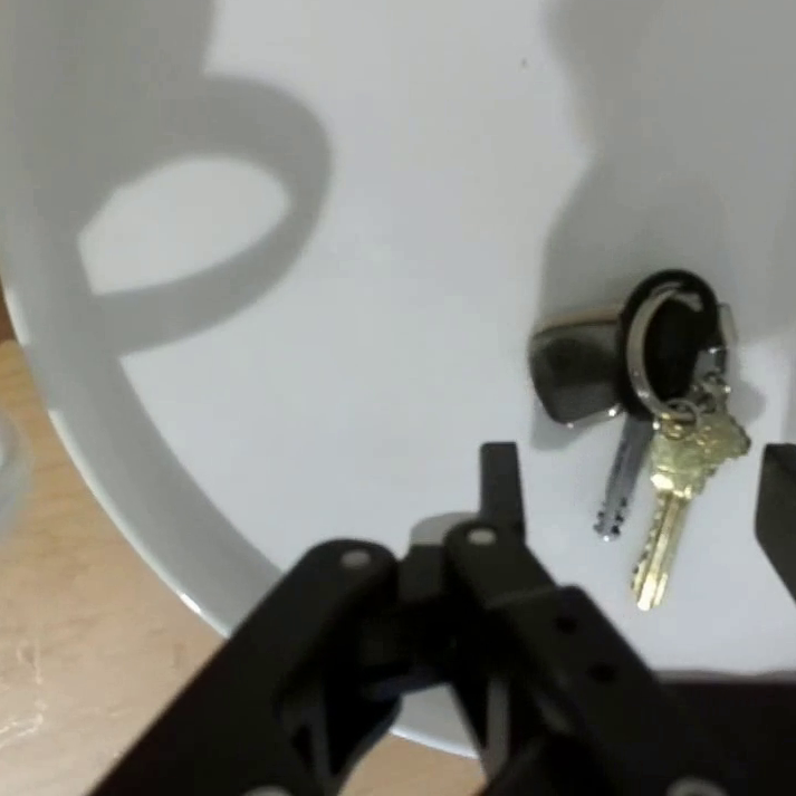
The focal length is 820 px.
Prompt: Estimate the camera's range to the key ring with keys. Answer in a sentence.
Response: The key ring with keys appears at a camera distance of 0.186 m.

